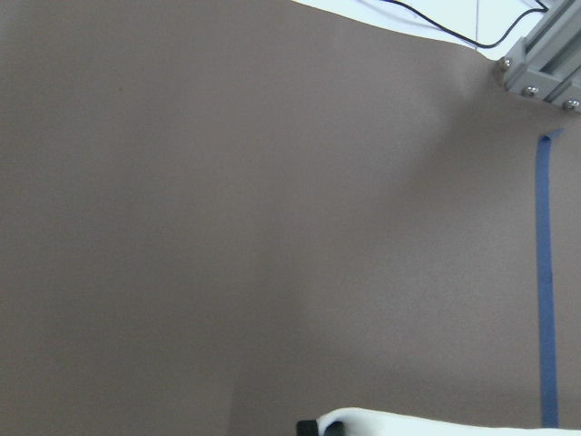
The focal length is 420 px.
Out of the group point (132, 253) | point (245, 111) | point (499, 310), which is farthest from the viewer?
point (245, 111)

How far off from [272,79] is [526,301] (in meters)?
0.207

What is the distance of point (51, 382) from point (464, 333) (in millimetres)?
206

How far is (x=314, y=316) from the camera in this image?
0.219 m

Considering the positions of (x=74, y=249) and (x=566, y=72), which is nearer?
(x=74, y=249)

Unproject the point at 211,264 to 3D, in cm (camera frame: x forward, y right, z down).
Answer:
(22.1, -4.1, 2.3)

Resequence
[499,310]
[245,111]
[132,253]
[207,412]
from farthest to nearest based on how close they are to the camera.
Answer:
[245,111] → [499,310] → [132,253] → [207,412]

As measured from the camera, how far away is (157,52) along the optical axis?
0.270 metres

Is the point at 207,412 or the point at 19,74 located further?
the point at 19,74

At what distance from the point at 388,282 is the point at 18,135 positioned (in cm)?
21.9

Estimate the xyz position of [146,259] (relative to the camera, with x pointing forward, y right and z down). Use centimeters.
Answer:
(21.6, -7.4, 2.0)

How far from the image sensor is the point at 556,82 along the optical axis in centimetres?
29.0

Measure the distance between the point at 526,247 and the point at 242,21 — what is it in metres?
0.239

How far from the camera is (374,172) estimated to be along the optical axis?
0.262 m

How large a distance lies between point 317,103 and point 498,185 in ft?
0.426

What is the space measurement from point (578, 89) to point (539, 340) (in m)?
0.177

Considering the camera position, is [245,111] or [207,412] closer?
[207,412]

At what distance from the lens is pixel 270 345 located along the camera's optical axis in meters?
0.210

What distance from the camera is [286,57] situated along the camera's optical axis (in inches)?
11.27

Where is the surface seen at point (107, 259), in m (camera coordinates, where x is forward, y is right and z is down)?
(0.213, -0.093, 0.020)

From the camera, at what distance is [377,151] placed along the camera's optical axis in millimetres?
268

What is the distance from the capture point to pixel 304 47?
0.959 feet

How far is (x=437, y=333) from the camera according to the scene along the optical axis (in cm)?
22.7
